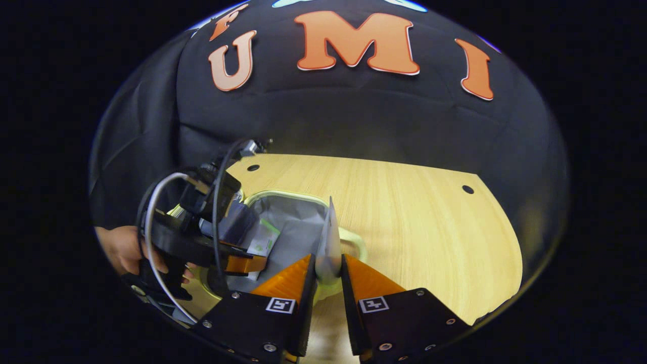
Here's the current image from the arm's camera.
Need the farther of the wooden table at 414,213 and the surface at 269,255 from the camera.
The wooden table at 414,213
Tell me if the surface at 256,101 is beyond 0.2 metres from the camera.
Yes
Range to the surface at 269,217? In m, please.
Approx. 0.353 metres
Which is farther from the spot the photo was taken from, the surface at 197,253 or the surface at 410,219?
The surface at 410,219
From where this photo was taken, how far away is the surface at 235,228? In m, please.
Approx. 0.282 metres
